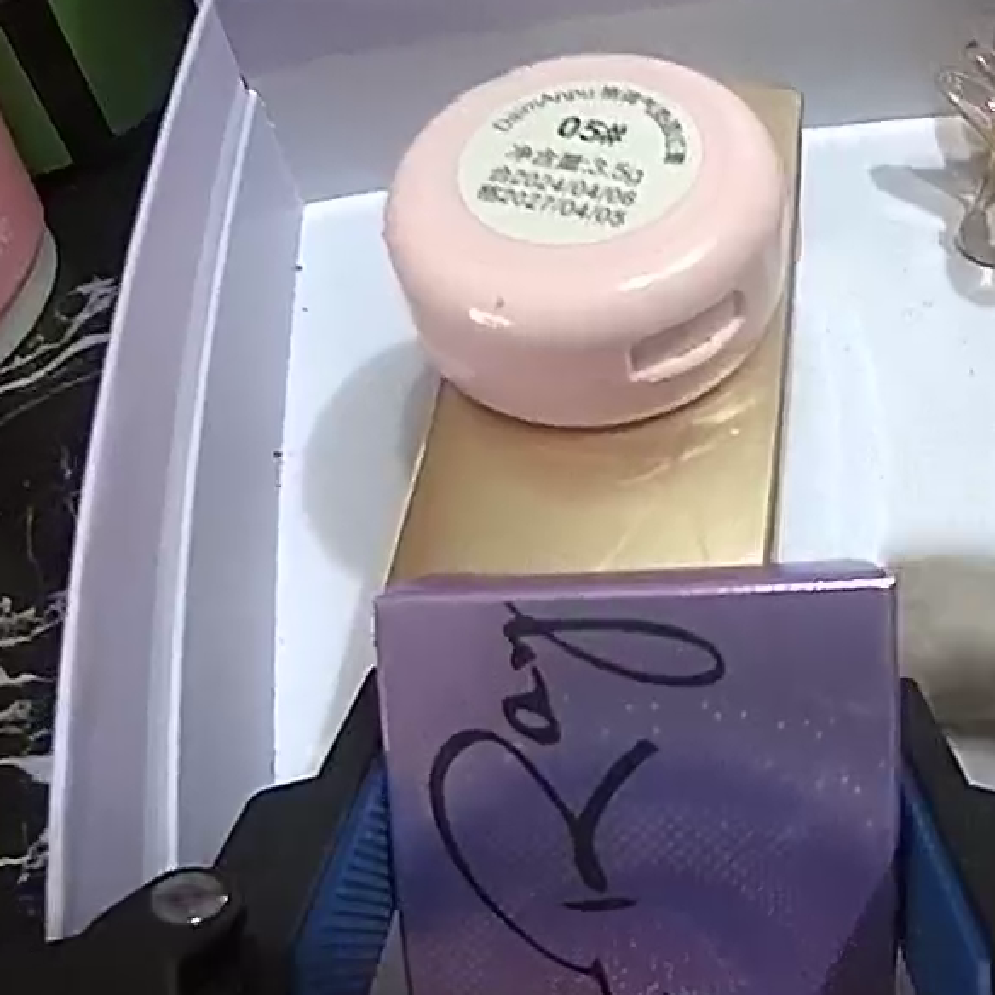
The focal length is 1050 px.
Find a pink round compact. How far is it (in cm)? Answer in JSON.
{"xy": [583, 215], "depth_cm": 11.7}
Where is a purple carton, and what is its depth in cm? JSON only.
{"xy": [639, 777], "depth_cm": 9.5}
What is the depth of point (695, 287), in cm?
11.3
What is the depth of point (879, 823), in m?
0.093
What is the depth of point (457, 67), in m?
0.186
